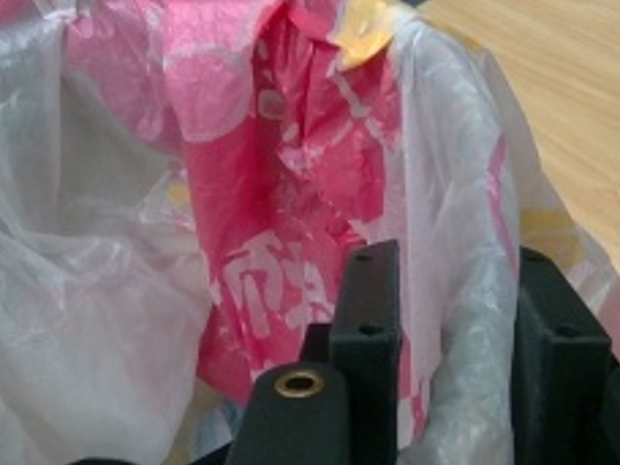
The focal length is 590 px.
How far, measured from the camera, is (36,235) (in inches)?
8.20

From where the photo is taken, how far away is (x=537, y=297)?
7.9 cm

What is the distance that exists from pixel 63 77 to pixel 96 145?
22mm

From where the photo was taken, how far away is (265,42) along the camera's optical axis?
163 mm

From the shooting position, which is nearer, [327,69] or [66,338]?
[327,69]

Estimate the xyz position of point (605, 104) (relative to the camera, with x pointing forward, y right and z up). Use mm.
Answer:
(452, 236, 103)

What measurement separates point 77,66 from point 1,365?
9.8cm

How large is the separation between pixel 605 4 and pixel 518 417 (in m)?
0.572

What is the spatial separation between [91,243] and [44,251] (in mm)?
14

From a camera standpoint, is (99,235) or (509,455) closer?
(509,455)

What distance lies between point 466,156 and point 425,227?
1.4cm

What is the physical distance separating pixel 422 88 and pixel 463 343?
2.13 inches

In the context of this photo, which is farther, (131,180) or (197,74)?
(131,180)

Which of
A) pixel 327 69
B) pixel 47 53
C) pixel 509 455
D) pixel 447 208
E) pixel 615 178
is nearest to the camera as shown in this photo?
pixel 509 455

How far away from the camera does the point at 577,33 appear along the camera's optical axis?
516 millimetres

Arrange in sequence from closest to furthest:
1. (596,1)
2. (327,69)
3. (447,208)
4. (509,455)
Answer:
1. (509,455)
2. (447,208)
3. (327,69)
4. (596,1)

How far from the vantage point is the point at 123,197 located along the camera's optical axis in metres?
0.214

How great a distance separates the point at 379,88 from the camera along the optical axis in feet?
0.456

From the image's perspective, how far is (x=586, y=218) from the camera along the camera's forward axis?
38.7 cm

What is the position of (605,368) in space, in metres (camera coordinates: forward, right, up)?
(0.068, 0.036, -0.017)

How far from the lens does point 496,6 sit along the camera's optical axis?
57.6 cm

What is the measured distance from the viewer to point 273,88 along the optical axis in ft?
0.551

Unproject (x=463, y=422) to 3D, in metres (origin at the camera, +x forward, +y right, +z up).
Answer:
(0.072, 0.020, -0.024)
